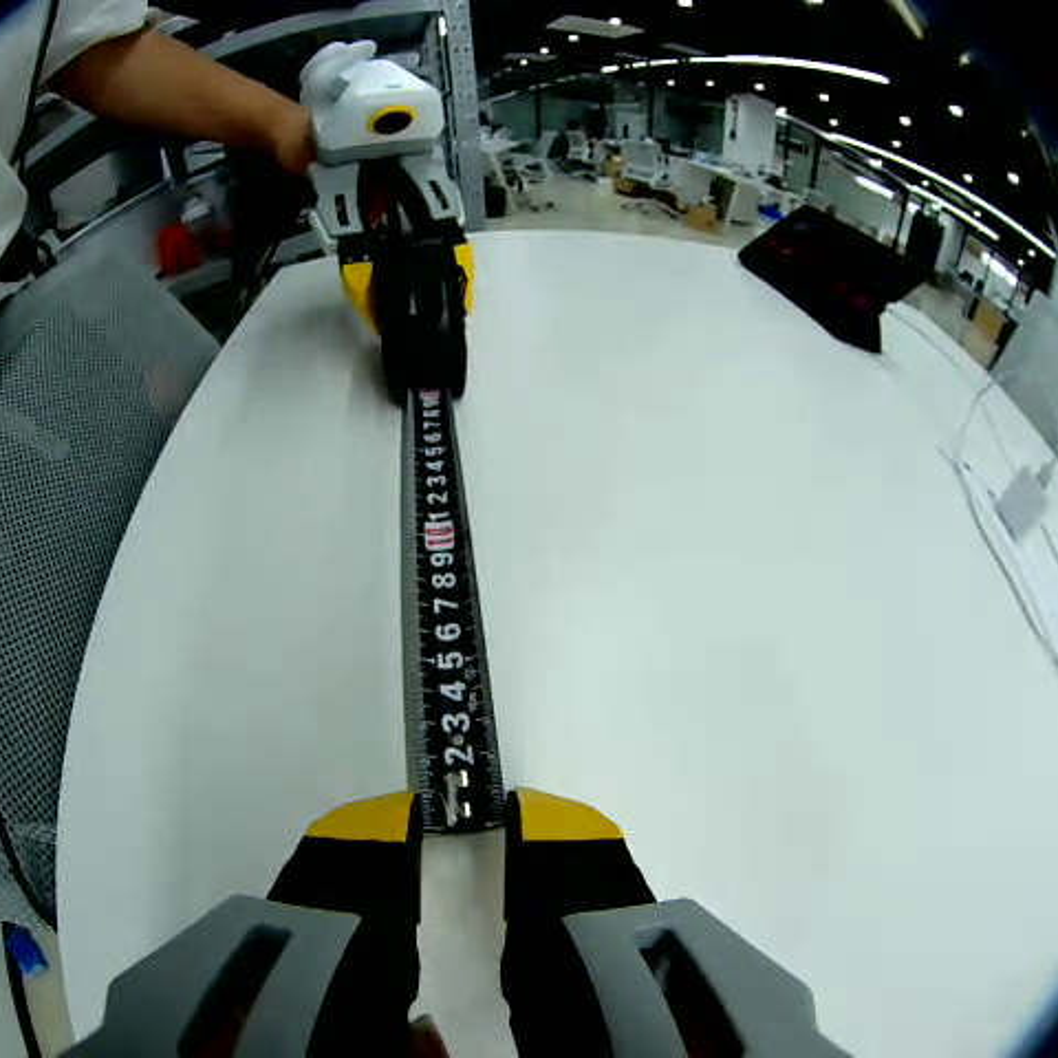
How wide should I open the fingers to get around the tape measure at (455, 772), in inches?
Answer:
1.0
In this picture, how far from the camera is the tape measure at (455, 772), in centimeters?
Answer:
11.8
